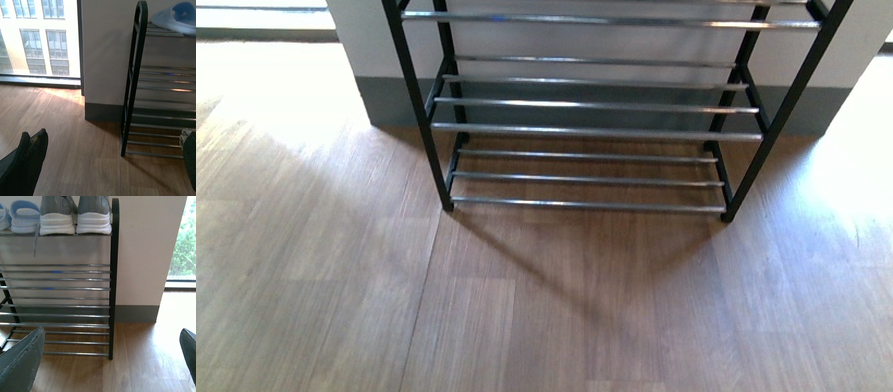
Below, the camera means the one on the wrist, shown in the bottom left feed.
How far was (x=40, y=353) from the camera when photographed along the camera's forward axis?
93 mm

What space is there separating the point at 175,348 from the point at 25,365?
0.804 m

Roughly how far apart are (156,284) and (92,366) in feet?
1.516

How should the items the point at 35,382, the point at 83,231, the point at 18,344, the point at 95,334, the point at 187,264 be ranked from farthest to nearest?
the point at 187,264, the point at 95,334, the point at 35,382, the point at 83,231, the point at 18,344

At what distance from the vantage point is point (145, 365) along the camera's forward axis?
2.219 ft

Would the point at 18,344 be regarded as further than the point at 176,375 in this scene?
No

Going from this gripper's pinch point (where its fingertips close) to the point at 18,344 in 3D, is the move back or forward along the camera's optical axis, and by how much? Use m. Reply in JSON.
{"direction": "back", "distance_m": 0.021}

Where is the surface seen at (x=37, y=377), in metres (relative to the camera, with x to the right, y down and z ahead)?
(-0.245, 0.333, 0.644)

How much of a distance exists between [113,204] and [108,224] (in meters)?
0.077

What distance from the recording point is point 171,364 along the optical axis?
675 millimetres

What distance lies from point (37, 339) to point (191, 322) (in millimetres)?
983

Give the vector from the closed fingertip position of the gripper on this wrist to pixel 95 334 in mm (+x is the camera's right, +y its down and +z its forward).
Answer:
(-22, 177, 710)

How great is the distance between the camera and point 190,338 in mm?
88

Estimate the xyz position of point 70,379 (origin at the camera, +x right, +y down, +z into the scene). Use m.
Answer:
(-0.109, 0.338, 0.634)

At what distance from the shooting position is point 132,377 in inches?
24.91

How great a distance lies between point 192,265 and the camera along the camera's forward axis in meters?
1.203

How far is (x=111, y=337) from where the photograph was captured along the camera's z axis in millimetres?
652

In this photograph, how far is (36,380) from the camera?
63.4 cm

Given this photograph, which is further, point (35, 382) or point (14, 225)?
point (35, 382)

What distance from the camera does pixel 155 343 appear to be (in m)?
0.768

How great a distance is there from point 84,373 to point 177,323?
563mm

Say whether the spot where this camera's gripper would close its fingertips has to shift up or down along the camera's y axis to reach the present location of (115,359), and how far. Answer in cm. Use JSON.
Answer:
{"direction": "down", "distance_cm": 26.2}

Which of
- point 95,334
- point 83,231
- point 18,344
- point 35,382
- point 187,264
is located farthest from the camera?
point 187,264

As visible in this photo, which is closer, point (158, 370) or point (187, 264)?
point (158, 370)

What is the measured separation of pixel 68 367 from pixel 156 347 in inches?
15.95

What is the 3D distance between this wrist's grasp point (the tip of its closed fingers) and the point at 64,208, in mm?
362

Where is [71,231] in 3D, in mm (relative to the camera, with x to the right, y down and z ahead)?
(-63, -149, 389)
